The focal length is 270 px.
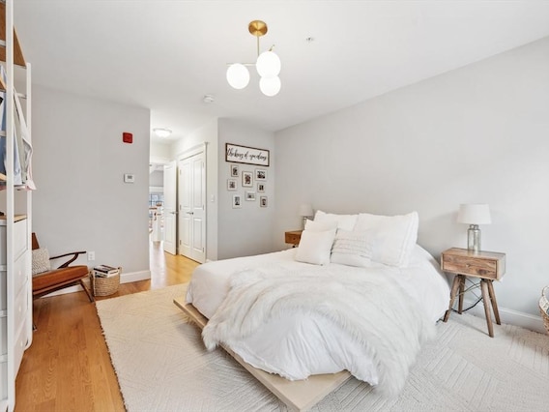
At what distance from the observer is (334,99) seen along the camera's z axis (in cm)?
348

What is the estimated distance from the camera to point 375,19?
2.00 m

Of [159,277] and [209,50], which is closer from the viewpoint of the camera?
[209,50]

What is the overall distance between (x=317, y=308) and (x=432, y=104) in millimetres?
2648

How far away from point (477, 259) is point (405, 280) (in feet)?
2.44

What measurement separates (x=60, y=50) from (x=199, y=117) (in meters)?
1.96

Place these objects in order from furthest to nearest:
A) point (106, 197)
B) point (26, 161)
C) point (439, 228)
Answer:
point (106, 197), point (439, 228), point (26, 161)

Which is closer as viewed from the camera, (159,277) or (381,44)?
(381,44)

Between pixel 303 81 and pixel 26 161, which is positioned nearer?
pixel 26 161

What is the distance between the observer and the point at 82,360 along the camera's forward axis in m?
1.93

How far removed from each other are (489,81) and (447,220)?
138cm

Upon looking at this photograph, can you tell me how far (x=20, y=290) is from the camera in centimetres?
178

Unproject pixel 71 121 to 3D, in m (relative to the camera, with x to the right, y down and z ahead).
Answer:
(-2.53, -1.05, 3.38)

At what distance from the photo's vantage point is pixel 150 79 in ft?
9.79

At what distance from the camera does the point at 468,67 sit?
261 centimetres

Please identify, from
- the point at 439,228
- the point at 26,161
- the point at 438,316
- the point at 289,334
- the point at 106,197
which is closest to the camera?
the point at 289,334

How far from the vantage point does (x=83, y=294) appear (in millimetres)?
3340

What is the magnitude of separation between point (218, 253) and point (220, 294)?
2347 mm

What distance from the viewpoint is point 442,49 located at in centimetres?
236

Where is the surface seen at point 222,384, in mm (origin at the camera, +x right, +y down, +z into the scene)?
(-317, 1101, 1649)

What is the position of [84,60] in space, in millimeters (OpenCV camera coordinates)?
(-1821, -1396, 2598)

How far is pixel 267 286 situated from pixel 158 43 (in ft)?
7.29

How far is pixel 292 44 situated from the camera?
2.31 m
